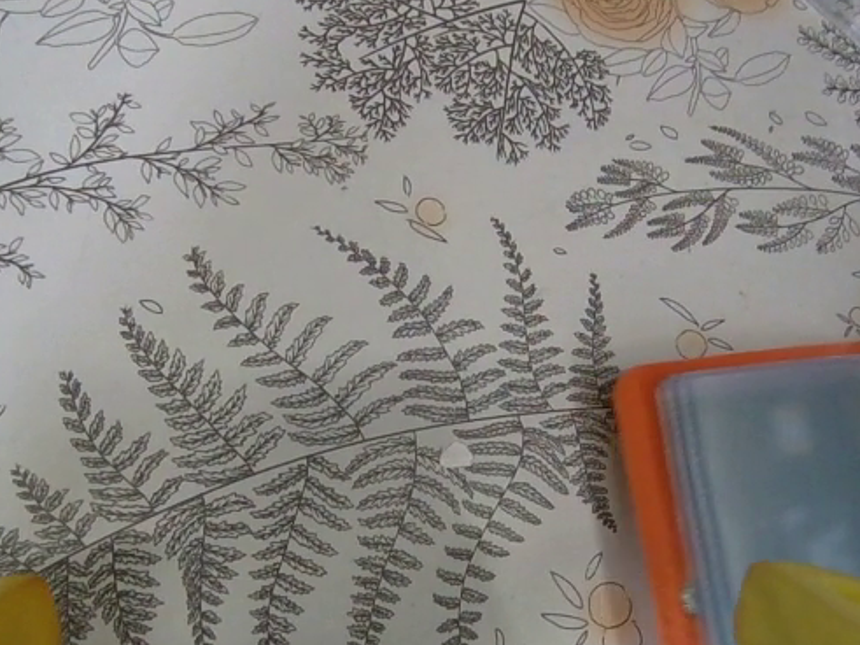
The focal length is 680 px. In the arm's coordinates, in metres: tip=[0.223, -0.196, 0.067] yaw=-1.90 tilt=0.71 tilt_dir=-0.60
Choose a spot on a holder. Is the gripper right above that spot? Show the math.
Holder: pixel (797, 458)
Spot straight below the gripper: (338, 572)
Gap right in the image ≈ 0.103 m
Gap up in the image ≈ 0.023 m
Image right, in the arm's axes = (cos(yaw), sin(yaw)) = (cos(-1.90), sin(-1.90)) = (-0.323, -0.946)
Image up, in the arm's axes = (-sin(yaw), cos(yaw)) = (0.946, -0.323)
Move = gap right × image right + gap up × image up = 0.103 × (-0.323, -0.946) + 0.023 × (0.946, -0.323) = (-0.012, -0.105) m
Target = tip + move = (0.223, -0.196) + (-0.012, -0.105) = (0.211, -0.301) m
Length of the move = √((-0.012)² + (-0.105)²) = 0.106 m
Lined up (within 0.02 m)? 0.106 ≥ 0.02, so no
